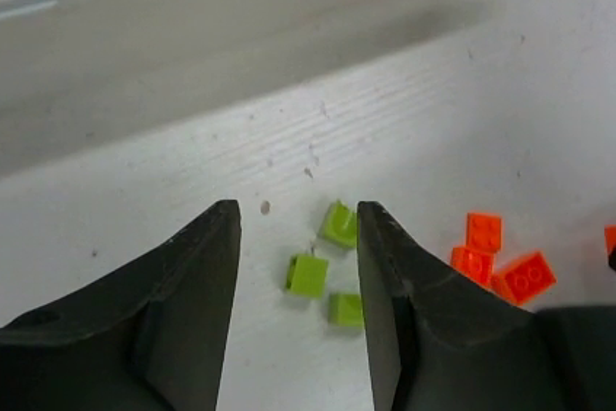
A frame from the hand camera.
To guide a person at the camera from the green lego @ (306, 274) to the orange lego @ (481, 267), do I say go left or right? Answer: right
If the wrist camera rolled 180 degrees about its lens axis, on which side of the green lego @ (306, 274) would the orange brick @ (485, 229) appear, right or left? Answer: left
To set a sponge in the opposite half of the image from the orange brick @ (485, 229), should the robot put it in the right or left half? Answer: left
